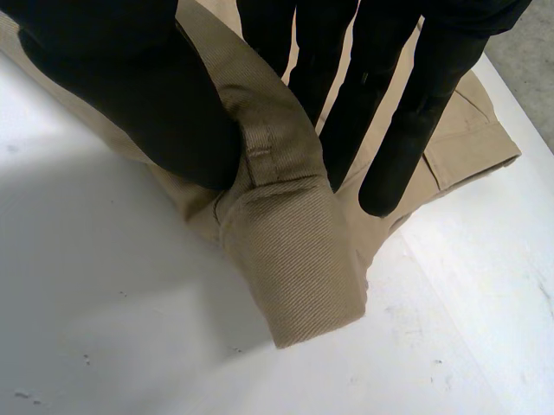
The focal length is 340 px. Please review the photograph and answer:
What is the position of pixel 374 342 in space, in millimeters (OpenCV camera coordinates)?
(52, 71, 174)

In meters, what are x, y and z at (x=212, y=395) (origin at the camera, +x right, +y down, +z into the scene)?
(-0.022, 0.070, 0.124)

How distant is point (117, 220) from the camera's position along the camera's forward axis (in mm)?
129

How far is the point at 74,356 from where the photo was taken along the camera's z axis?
108 mm

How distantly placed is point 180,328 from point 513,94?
0.705 meters

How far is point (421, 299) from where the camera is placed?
8.27 inches

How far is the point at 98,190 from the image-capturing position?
0.129 metres

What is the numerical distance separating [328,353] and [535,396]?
18.7 centimetres

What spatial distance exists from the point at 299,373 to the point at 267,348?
0.72 inches

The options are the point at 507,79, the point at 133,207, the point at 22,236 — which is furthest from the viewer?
the point at 507,79

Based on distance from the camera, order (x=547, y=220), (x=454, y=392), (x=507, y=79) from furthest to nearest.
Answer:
1. (x=507, y=79)
2. (x=547, y=220)
3. (x=454, y=392)

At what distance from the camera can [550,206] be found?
44.1cm

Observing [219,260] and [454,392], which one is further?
[454,392]

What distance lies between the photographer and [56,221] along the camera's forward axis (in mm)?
118

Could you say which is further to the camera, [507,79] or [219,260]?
[507,79]

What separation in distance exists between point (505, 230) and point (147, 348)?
0.337 m

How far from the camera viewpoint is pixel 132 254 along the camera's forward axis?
0.127 meters

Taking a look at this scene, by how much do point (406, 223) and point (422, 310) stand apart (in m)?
0.059

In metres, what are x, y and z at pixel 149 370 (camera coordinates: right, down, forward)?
(-0.043, 0.057, 0.117)

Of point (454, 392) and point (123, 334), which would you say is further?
point (454, 392)

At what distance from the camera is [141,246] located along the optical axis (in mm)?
130

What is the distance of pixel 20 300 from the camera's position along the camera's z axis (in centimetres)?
10.6

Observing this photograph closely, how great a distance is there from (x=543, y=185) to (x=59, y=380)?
576 millimetres
